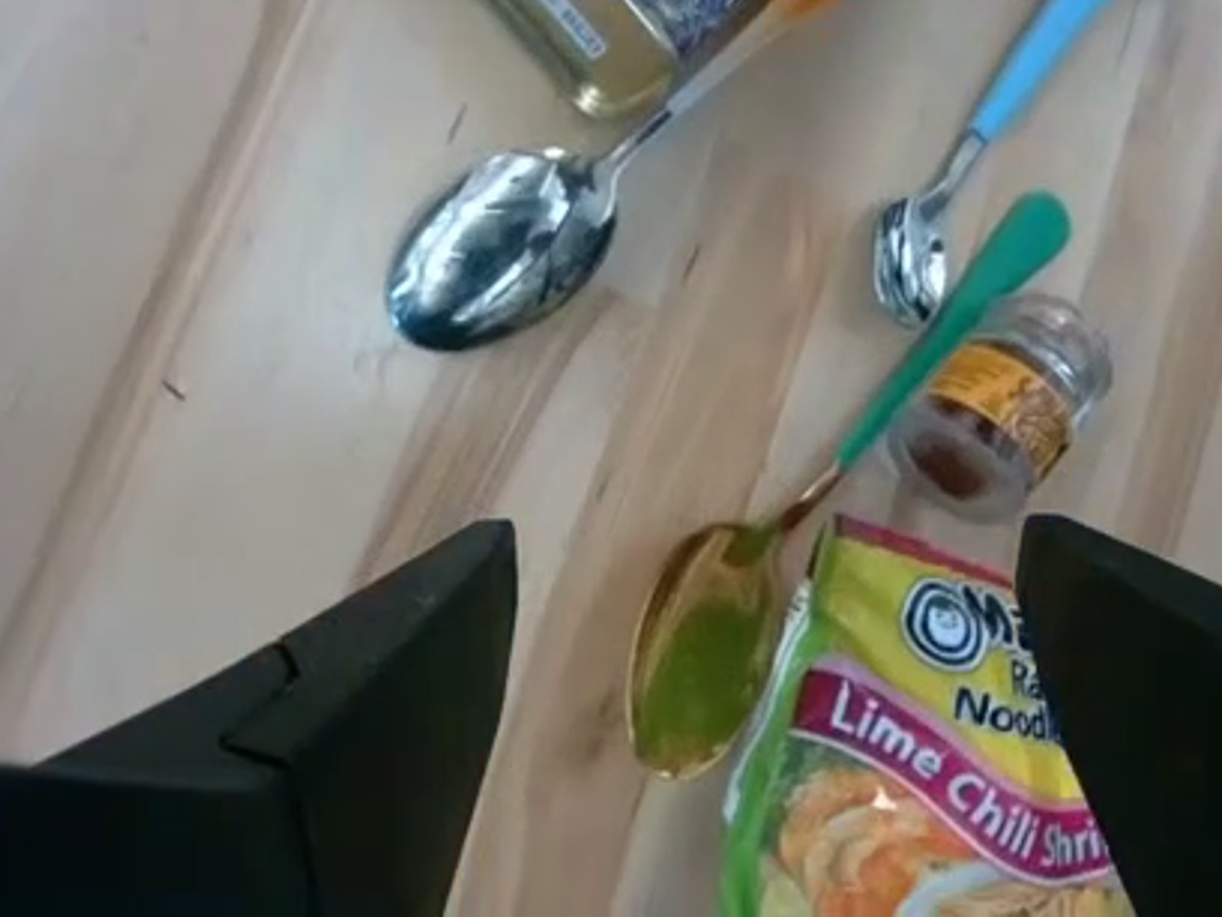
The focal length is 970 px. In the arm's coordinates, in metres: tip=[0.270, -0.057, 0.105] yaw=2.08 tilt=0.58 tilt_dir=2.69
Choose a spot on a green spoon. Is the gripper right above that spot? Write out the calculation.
Green spoon: at (723, 648)
Spot straight below the gripper: (478, 459)
Offset right in the picture: about 0.052 m
Offset up in the picture: about -0.045 m
Picture right, in the arm's axes = (cos(yaw), sin(yaw)) = (cos(2.08), sin(2.08)) = (-0.487, 0.873)
Picture up, in the arm's axes = (-sin(yaw), cos(yaw)) = (-0.873, -0.487)
Move = offset right * picture right + offset up * picture up = 0.052 * (-0.487, 0.873) + (-0.045) * (-0.873, -0.487) = (0.014, 0.067) m
New position = tip + move = (0.270, -0.057) + (0.014, 0.067) = (0.284, 0.010) m
Length of the move = sqrt(0.014^2 + 0.067^2) = 0.068 m
Lined up (within 0.02 m)? 0.068 >= 0.02, so no
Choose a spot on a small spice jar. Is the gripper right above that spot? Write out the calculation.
Small spice jar: at (998, 400)
Spot straight below the gripper: (478, 459)
Offset right in the picture: about 0.120 m
Offset up in the picture: about 0.011 m
Picture right, in the arm's axes = (cos(yaw), sin(yaw)) = (cos(2.08), sin(2.08)) = (-0.487, 0.873)
Picture up, in the arm's axes = (-sin(yaw), cos(yaw)) = (-0.873, -0.487)
Move = offset right * picture right + offset up * picture up = 0.120 * (-0.487, 0.873) + 0.011 * (-0.873, -0.487) = (-0.068, 0.099) m
New position = tip + move = (0.270, -0.057) + (-0.068, 0.099) = (0.202, 0.042) m
Length of the move = sqrt((-0.068)^2 + 0.099^2) = 0.120 m
Lined up (within 0.02 m)? 0.120 >= 0.02, so no
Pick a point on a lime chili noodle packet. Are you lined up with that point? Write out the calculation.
Lime chili noodle packet: at (947, 753)
Spot straight below the gripper: (478, 459)
Offset right in the picture: about 0.098 m
Offset up in the picture: about -0.071 m
Picture right, in the arm's axes = (cos(yaw), sin(yaw)) = (cos(2.08), sin(2.08)) = (-0.487, 0.873)
Picture up, in the arm's axes = (-sin(yaw), cos(yaw)) = (-0.873, -0.487)
Move = offset right * picture right + offset up * picture up = 0.098 * (-0.487, 0.873) + (-0.071) * (-0.873, -0.487) = (0.014, 0.120) m
New position = tip + move = (0.270, -0.057) + (0.014, 0.120) = (0.284, 0.063) m
Length of the move = sqrt(0.014^2 + 0.120^2) = 0.121 m
Lined up (within 0.02 m)? 0.121 >= 0.02, so no
